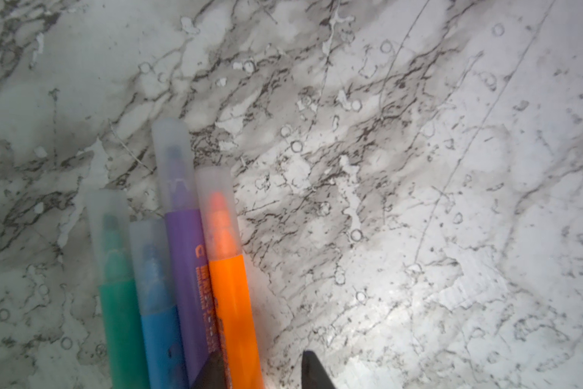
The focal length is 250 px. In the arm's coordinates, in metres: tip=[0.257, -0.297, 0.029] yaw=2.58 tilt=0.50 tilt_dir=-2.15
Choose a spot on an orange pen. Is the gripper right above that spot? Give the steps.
Orange pen: at (244, 381)
Where the gripper would land: (259, 347)
Offset right in the picture ≈ -0.006 m
Offset up in the picture ≈ -0.012 m
Picture right, in the arm's axes = (cos(yaw), sin(yaw)) = (cos(2.58), sin(2.58)) = (-0.846, 0.533)
Picture up, in the arm's axes = (-sin(yaw), cos(yaw)) = (-0.533, -0.846)
Move = offset right × picture right + offset up × picture up = -0.006 × (-0.846, 0.533) + (-0.012) × (-0.533, -0.846) = (0.011, 0.007) m
New position = tip + move = (0.257, -0.297) + (0.011, 0.007) = (0.268, -0.290) m
Length of the move = √(0.011² + 0.007²) = 0.013 m
Lined up (within 0.02 m)? 0.013 < 0.02, so yes
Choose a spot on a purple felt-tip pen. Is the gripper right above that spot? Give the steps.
Purple felt-tip pen: at (184, 221)
Where the gripper would land: (259, 347)
Offset right in the picture ≈ -0.031 m
Offset up in the picture ≈ 0.049 m
Picture right, in the arm's axes = (cos(yaw), sin(yaw)) = (cos(2.58), sin(2.58)) = (-0.846, 0.533)
Picture up, in the arm's axes = (-sin(yaw), cos(yaw)) = (-0.533, -0.846)
Move = offset right × picture right + offset up × picture up = -0.031 × (-0.846, 0.533) + 0.049 × (-0.533, -0.846) = (0.000, -0.058) m
New position = tip + move = (0.257, -0.297) + (0.000, -0.058) = (0.257, -0.355) m
Length of the move = √(0.000² + (-0.058)²) = 0.058 m
Lined up (within 0.02 m)? 0.058 ≥ 0.02, so no
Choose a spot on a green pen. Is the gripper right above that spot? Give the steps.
Green pen: at (108, 217)
Where the gripper would land: (259, 347)
Offset right in the picture ≈ -0.067 m
Offset up in the picture ≈ 0.051 m
Picture right, in the arm's axes = (cos(yaw), sin(yaw)) = (cos(2.58), sin(2.58)) = (-0.846, 0.533)
Picture up, in the arm's axes = (-sin(yaw), cos(yaw)) = (-0.533, -0.846)
Move = offset right × picture right + offset up × picture up = -0.067 × (-0.846, 0.533) + 0.051 × (-0.533, -0.846) = (0.029, -0.079) m
New position = tip + move = (0.257, -0.297) + (0.029, -0.079) = (0.286, -0.376) m
Length of the move = √(0.029² + (-0.079)²) = 0.084 m
Lined up (within 0.02 m)? 0.084 ≥ 0.02, so no
